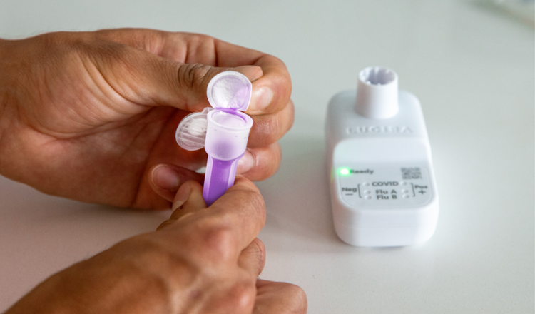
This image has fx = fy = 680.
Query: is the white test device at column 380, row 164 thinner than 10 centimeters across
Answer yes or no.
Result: yes
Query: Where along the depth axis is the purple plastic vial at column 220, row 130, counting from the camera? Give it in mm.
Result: 270 millimeters
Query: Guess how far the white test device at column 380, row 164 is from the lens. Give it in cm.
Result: 33.7 centimeters
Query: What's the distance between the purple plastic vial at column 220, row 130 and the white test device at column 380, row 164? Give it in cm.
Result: 10.1 centimeters
